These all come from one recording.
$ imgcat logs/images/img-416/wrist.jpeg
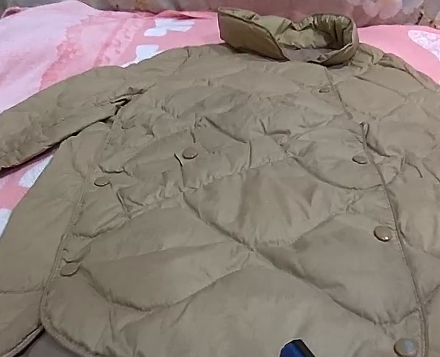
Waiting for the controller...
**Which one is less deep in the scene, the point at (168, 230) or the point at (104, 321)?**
The point at (104, 321).

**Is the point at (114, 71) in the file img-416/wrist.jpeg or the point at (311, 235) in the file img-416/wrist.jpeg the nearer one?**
The point at (311, 235) in the file img-416/wrist.jpeg.

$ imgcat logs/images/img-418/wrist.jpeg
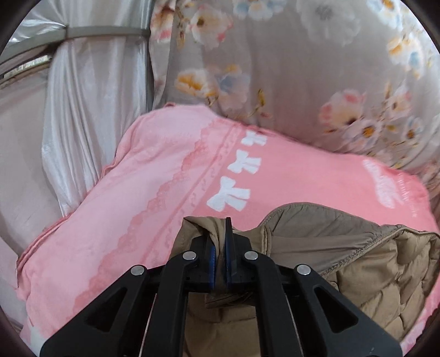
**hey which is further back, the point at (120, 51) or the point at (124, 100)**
The point at (124, 100).

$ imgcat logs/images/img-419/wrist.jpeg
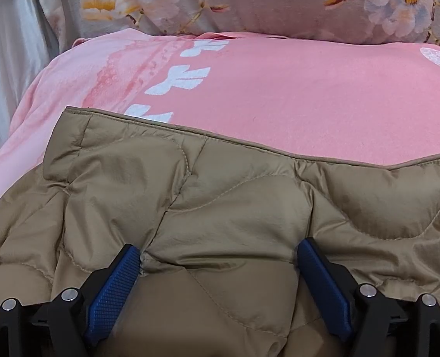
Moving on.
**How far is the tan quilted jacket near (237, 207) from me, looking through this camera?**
About 112 mm.

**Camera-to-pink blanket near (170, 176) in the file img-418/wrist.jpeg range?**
About 459 mm.

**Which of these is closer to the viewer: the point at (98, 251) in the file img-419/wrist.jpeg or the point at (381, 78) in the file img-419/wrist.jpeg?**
The point at (98, 251) in the file img-419/wrist.jpeg.

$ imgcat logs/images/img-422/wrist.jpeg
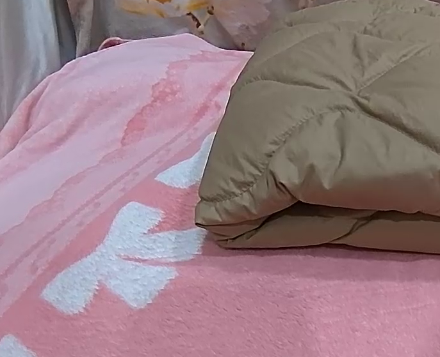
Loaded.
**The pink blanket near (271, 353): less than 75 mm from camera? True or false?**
False.

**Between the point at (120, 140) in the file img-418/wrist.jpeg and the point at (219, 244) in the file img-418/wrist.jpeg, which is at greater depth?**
The point at (120, 140) in the file img-418/wrist.jpeg.

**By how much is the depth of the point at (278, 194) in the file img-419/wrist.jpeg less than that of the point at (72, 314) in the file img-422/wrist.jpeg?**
103 mm.

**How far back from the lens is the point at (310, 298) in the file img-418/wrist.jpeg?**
About 45 mm.

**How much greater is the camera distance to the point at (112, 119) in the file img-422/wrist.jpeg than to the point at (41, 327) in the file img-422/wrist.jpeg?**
About 310 mm.

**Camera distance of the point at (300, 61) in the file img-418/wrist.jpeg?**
About 391 mm.

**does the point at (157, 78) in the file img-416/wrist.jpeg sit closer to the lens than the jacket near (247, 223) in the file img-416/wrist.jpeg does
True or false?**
False.

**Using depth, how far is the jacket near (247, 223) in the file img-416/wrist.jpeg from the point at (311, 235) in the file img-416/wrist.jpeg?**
About 43 mm.

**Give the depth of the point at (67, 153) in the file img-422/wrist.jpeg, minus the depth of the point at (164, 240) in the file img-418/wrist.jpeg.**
185 mm.

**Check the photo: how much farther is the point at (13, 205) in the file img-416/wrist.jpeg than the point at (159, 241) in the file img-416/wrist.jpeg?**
About 82 mm.

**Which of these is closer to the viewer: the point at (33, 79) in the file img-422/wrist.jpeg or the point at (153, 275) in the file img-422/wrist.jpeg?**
The point at (153, 275) in the file img-422/wrist.jpeg.

